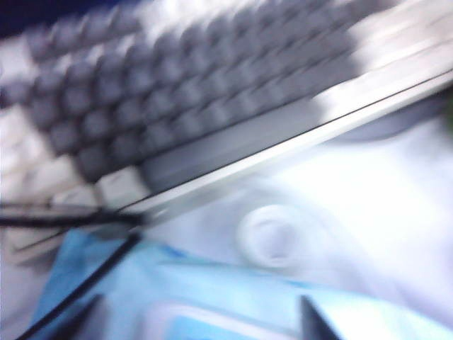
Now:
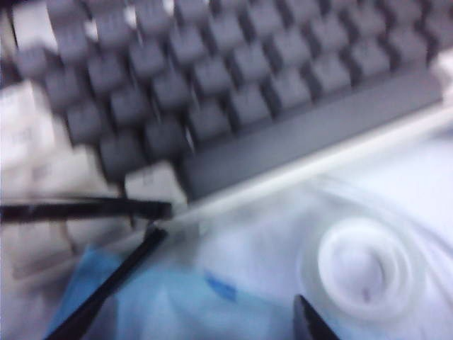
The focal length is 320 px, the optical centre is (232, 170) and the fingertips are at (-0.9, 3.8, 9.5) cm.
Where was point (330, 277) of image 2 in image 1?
[253, 244]
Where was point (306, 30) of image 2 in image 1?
[225, 72]
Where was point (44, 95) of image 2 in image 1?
[31, 116]
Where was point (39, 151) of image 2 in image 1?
[29, 160]
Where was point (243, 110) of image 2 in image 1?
[183, 128]
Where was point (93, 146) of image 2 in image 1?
[73, 154]
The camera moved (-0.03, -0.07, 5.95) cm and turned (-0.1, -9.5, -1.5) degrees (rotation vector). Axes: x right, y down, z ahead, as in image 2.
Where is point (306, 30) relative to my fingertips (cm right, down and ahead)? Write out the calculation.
In image 1: (225, 72)
Lens distortion: small
Without the rotation = (225, 72) rotated by (0.1, 9.5, 1.5) degrees = (281, 71)
Shift in y = 71 − 30 = 41 px
Pixels from centre = 71 − 170 = -99 px
Depth = (focal length × move down − pixels from centre × move ahead) ÷ shift = (320 × (-0.07) − (-99) × 5.95) ÷ 41 = (-22.4 − (-589.05)) ÷ 41 = 566.65 ÷ 41 = 13.8 cm
Right of the camera = (x − centre x) × depth ÷ focal length = (306 − 232) × 13.8 ÷ 320 = 3.2 cm
Down from the camera = (y − centre y) × depth ÷ focal length = (30 − 170) × 13.8 ÷ 320 = -6.0 cm
Offset = (right, down, depth) − fingertips = (3.2, -6.0, 13.8) − (-0.9, 3.8, 9.5) = (4.1, -9.8, 4.3) cm
Between the fingers? no
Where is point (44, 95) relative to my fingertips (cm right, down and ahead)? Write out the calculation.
In image 1: (31, 116)
Lens distortion: small
Without the rotation = (31, 116) rotated by (0.1, 9.5, 1.5) degrees = (100, 116)
Shift in x = 100 − 44 = 56 px
Pixels from centre = 100 − 232 = -132 px
Depth = (focal length × move right − pixels from centre × move ahead) ÷ shift = (320 × (-0.03) − (-132) × 5.95) ÷ 56 = (-9.6 − (-785.4)) ÷ 56 = 775.8 ÷ 56 = 13.9 cm
Right of the camera = (x − centre x) × depth ÷ focal length = (44 − 232) × 13.9 ÷ 320 = -8.2 cm
Down from the camera = (y − centre y) × depth ÷ focal length = (95 − 170) × 13.9 ÷ 320 = -3.3 cm
Offset = (right, down, depth) − fingertips = (-8.2, -3.3, 13.9) − (-0.9, 3.8, 9.5) = (-7.3, -7.1, 4.4) cm
Between the fingers? no
